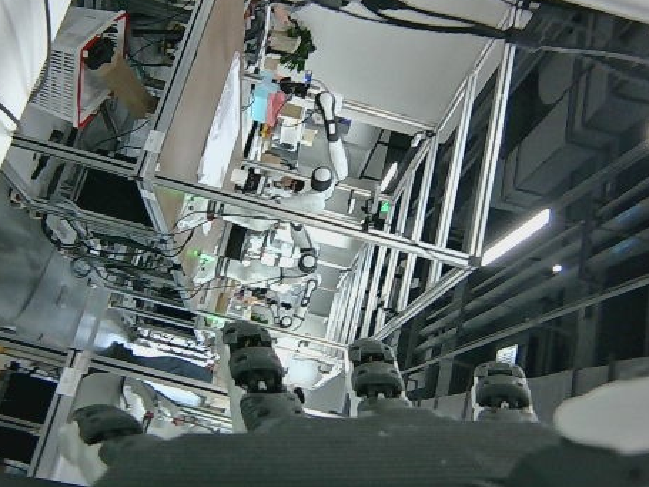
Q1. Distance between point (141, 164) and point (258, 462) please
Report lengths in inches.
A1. approx. 85.4 in

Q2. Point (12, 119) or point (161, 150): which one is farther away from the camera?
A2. point (161, 150)

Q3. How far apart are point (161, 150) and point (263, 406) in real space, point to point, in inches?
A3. approx. 82.3 in

